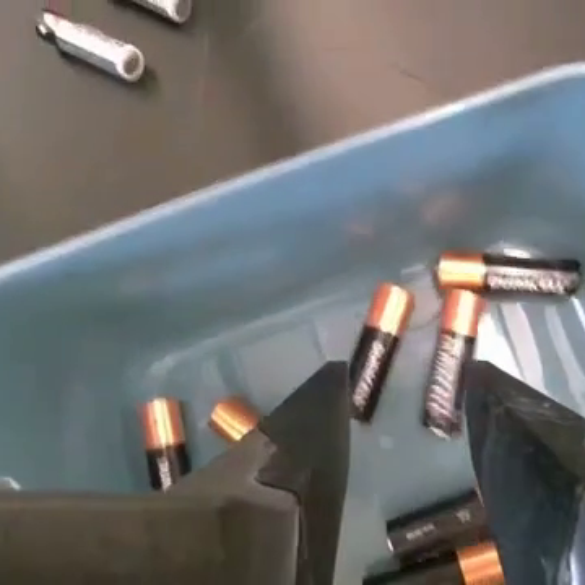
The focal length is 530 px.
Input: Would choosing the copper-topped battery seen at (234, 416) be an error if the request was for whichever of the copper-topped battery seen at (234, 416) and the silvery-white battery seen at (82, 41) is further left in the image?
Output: Yes
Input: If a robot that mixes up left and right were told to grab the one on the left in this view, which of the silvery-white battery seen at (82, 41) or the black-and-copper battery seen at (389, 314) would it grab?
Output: The black-and-copper battery
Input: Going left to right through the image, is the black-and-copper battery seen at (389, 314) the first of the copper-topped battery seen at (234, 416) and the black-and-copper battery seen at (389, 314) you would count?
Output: No
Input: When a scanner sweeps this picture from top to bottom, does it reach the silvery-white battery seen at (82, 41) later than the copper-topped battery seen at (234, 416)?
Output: No
